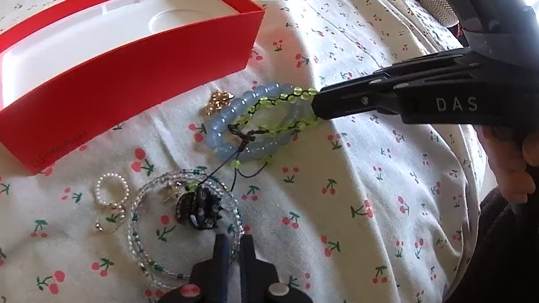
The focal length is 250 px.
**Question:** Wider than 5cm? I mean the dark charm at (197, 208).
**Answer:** No

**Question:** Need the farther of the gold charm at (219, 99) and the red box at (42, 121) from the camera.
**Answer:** The gold charm

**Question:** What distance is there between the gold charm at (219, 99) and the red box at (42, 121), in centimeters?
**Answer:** 11.8cm

